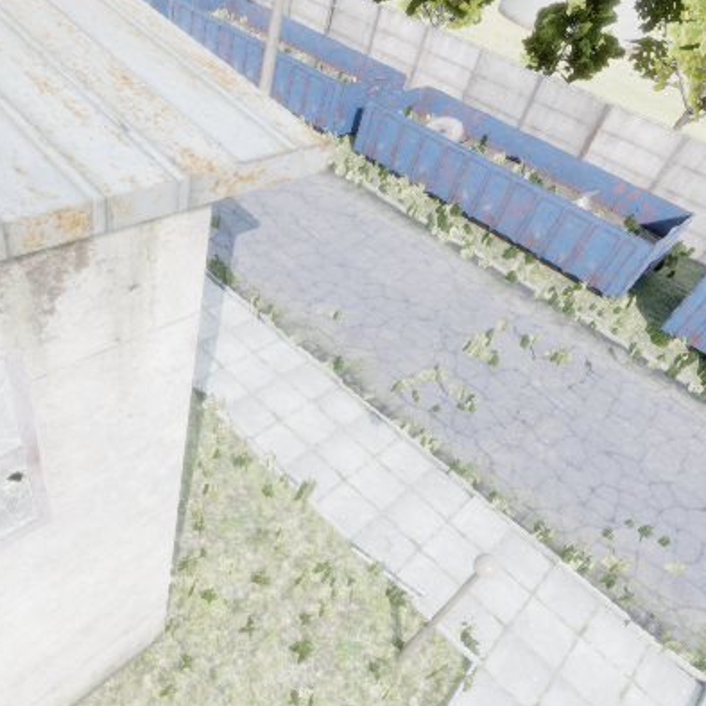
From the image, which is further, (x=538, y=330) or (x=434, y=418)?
(x=538, y=330)

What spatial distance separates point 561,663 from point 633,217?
1790cm

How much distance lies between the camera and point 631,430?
15911mm

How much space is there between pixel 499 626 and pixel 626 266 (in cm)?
1341

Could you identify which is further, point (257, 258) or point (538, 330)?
point (538, 330)

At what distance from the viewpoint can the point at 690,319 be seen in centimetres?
1923

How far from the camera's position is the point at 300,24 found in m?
29.1

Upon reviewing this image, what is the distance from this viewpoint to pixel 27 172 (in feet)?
8.50

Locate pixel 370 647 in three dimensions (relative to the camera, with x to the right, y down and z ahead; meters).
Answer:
(0.25, 4.93, 9.44)

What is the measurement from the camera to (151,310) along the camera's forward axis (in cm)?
398

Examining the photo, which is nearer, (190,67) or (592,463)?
(190,67)

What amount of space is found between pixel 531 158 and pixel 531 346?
10701 mm

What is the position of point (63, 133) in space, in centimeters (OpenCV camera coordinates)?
(-153, -115, 290)

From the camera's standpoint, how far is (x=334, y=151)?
80.5ft

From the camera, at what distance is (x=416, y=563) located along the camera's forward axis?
11.0 meters

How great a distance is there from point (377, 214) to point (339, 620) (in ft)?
49.5

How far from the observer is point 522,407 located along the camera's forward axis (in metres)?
15.3

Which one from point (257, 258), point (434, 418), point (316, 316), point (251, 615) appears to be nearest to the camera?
point (251, 615)

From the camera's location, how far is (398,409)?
14.1m

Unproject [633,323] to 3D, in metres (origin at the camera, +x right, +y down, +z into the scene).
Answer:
(8.74, -0.87, 19.72)

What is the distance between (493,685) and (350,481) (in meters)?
4.41

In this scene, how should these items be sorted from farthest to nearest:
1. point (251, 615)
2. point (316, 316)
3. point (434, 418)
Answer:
1. point (316, 316)
2. point (434, 418)
3. point (251, 615)

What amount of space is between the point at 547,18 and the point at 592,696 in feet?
96.0
